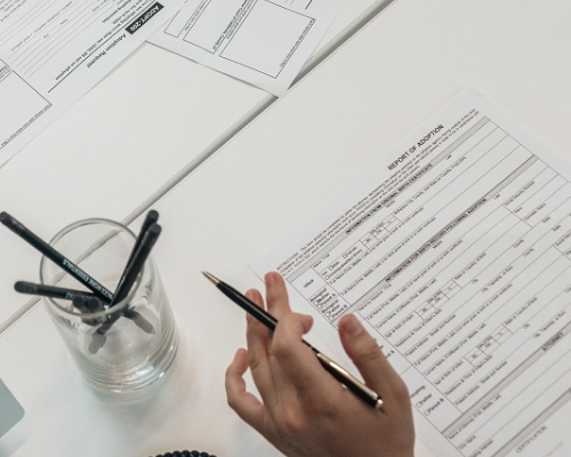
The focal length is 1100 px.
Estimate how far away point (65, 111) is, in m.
0.839
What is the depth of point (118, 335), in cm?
71.6
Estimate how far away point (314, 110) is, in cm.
82.3
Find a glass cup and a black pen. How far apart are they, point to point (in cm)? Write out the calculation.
Glass cup: at (120, 326), depth ≈ 71.0 cm
Black pen: at (321, 357), depth ≈ 66.6 cm
Difference in the image plane ≈ 12.9 cm
Depth difference = 71.0 − 66.6 = 4.4 cm
Straight-line distance = √(difference in the image plane² + depth difference²) = √(12.9² + 4.4²) = 13.6 cm
